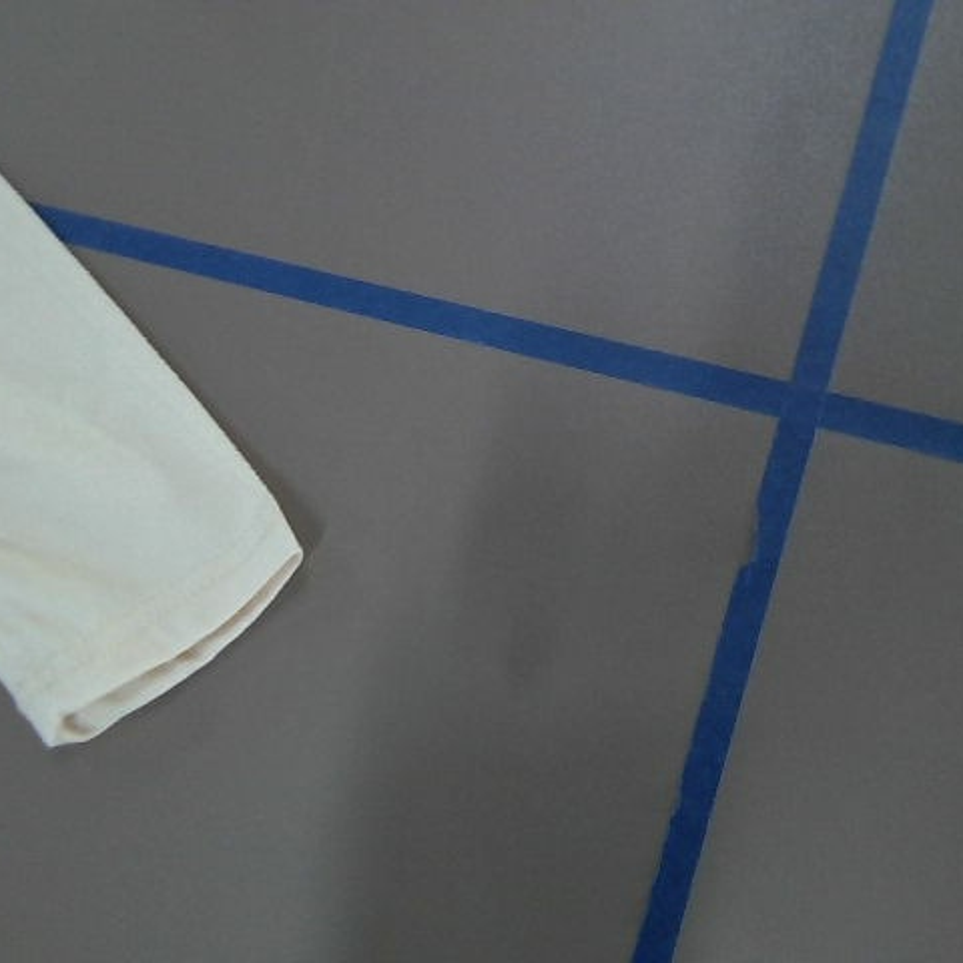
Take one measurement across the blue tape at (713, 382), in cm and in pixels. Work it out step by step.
Actual size ≈ 23.2 cm
Opposite edges: (45, 221), (782, 399)
Apparent size = √((782 − 45)² + (399 − 221)²) = 758 px
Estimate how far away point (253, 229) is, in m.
0.280
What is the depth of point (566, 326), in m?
0.261
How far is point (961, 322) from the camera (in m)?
0.244
